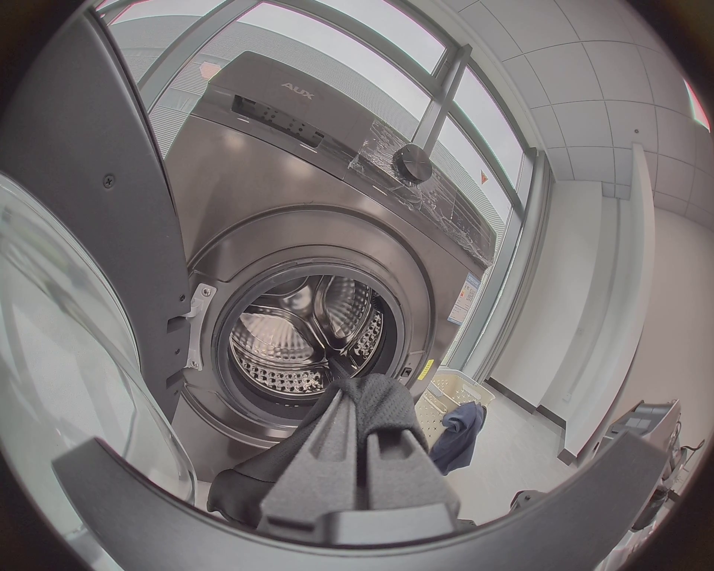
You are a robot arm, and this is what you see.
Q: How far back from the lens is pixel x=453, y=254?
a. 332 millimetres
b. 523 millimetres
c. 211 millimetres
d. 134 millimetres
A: a. 332 millimetres
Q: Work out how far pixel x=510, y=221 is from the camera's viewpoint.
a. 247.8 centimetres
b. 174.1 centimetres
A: b. 174.1 centimetres
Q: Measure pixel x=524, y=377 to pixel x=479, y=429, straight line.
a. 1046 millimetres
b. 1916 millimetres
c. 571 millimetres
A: b. 1916 millimetres
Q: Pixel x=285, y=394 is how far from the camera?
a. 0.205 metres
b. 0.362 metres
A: b. 0.362 metres
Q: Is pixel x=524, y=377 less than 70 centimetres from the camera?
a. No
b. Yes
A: a. No
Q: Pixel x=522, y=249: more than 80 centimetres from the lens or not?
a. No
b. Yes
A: b. Yes
